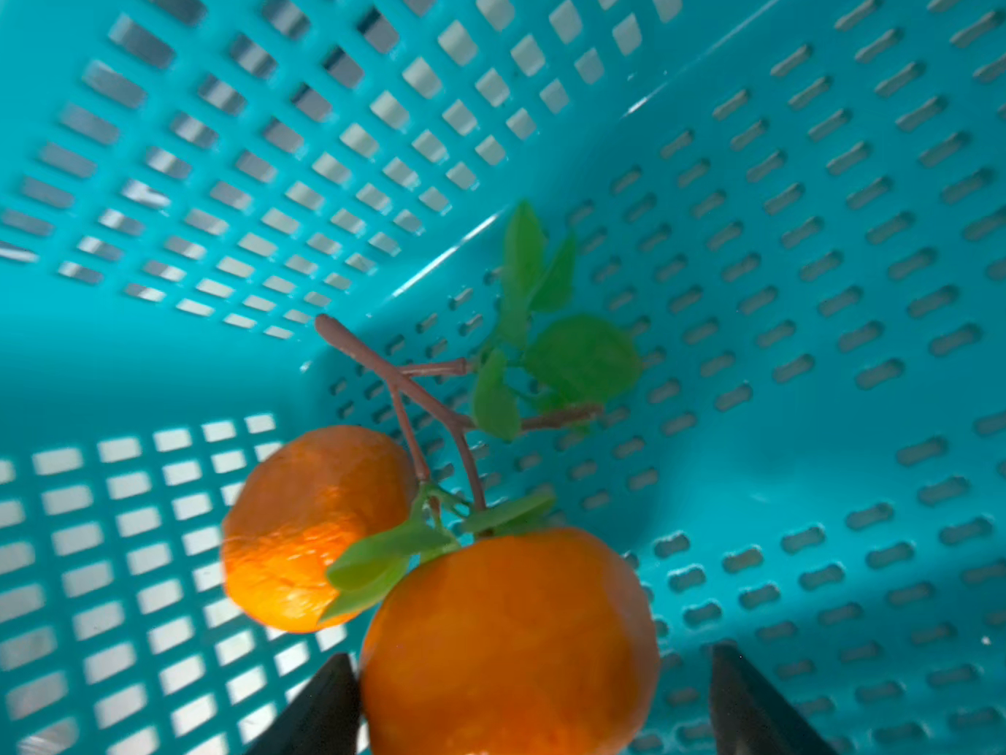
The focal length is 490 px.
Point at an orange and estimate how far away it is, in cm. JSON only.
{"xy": [511, 658], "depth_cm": 8.1}
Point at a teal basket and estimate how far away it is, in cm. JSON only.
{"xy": [866, 152], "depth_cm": 11.7}
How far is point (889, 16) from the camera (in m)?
0.113
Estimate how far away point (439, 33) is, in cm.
11.0
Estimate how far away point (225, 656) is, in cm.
15.2
